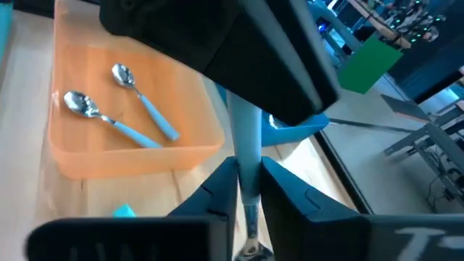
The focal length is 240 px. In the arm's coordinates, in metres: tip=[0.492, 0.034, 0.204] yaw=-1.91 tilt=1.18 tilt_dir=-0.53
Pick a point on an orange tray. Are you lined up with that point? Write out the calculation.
Orange tray: pixel (134, 156)
Spot straight below the gripper: (254, 170)
Error right in the image ≈ -0.060 m
Error up in the image ≈ 0.094 m
Image right, in the arm's axes = (cos(yaw), sin(yaw)) = (cos(-1.91), sin(-1.91)) = (-0.333, -0.943)
Image up, in the arm's axes = (-sin(yaw), cos(yaw)) = (0.943, -0.333)
Move = error right × image right + error up × image up = -0.060 × (-0.333, -0.943) + 0.094 × (0.943, -0.333) = (0.109, 0.025) m
Target = tip + move = (0.492, 0.034) + (0.109, 0.025) = (0.601, 0.059) m
Length of the move = √(0.109² + 0.025²) = 0.112 m
Lined up (within 0.02 m)? 0.112 ≥ 0.02, so no
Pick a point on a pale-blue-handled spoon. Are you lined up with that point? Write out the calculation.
Pale-blue-handled spoon: pixel (245, 134)
Spot straight below the gripper: (254, 170)
Error right in the image ≈ -0.014 m
Error up in the image ≈ 0.003 m
Image right, in the arm's axes = (cos(yaw), sin(yaw)) = (cos(-1.91), sin(-1.91)) = (-0.333, -0.943)
Image up, in the arm's axes = (-sin(yaw), cos(yaw)) = (0.943, -0.333)
Move = error right × image right + error up × image up = -0.014 × (-0.333, -0.943) + 0.003 × (0.943, -0.333) = (0.007, 0.012) m
Target = tip + move = (0.492, 0.034) + (0.007, 0.012) = (0.499, 0.046) m
Length of the move = √(0.007² + 0.012²) = 0.014 m
Lined up (within 0.02 m)? 0.014 < 0.02, so yes
